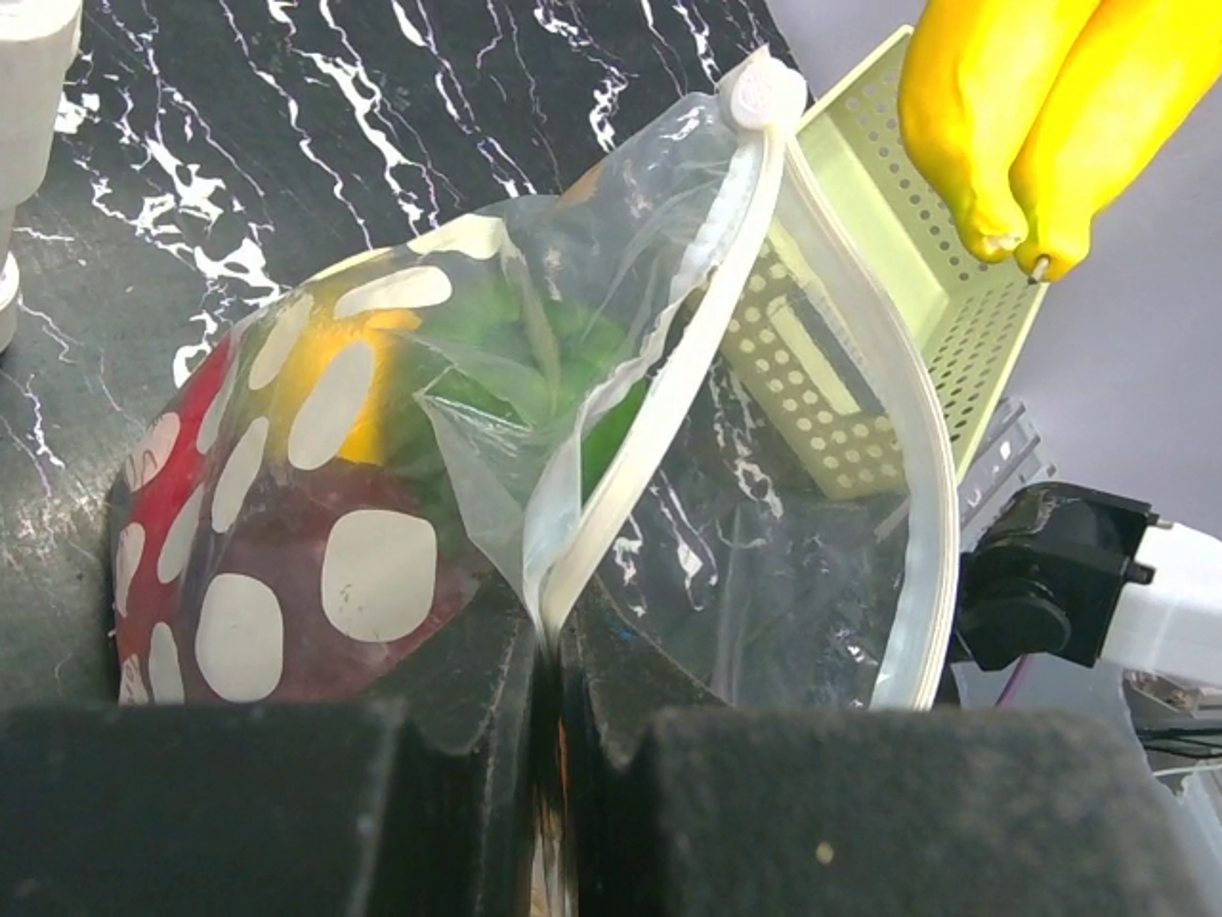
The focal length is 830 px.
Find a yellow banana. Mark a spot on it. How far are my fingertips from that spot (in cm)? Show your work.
Where the fingertips would meet: pixel (546, 565), depth ≈ 14.9 cm
Yellow banana: pixel (988, 48), depth ≈ 19.2 cm
Forward = object depth − fingertip depth = 19.2 − 14.9 = 4.3 cm
Right of the fingertips ≈ 10.3 cm
Down from the fingertips ≈ -11.6 cm
Distance = √(forward² + right² + down²) = √(4.3² + 10.3² + (-11.6)²) = 16.1 cm
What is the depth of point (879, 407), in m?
0.221
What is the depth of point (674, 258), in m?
0.156
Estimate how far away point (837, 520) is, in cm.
22.7
